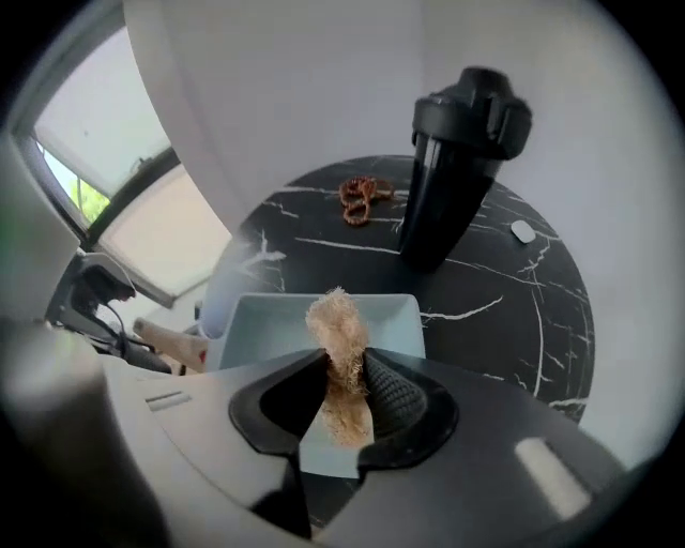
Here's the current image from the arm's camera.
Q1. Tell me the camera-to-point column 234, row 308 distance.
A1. 167 mm

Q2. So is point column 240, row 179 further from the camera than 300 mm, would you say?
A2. yep

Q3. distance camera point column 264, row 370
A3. 66 mm

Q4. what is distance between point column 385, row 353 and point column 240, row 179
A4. 689 mm

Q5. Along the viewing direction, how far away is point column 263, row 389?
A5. 53 mm

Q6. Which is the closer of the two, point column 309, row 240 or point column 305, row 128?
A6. point column 309, row 240

